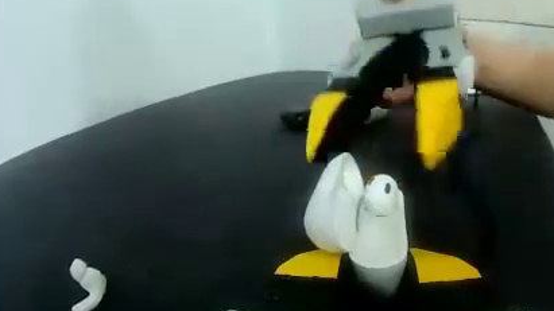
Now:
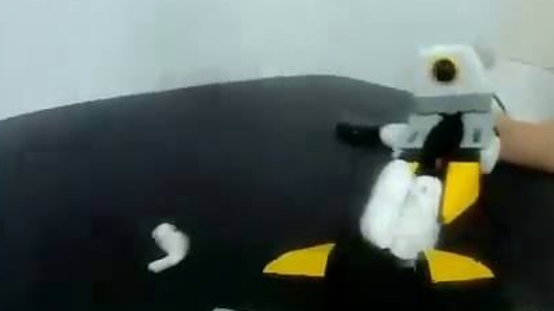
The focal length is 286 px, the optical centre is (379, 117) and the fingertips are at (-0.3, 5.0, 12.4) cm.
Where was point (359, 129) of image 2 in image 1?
[303, 114]
